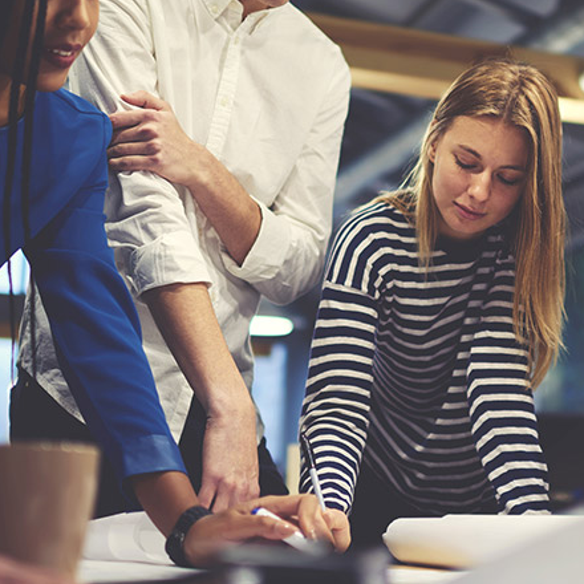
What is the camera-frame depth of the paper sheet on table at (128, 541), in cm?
116.8
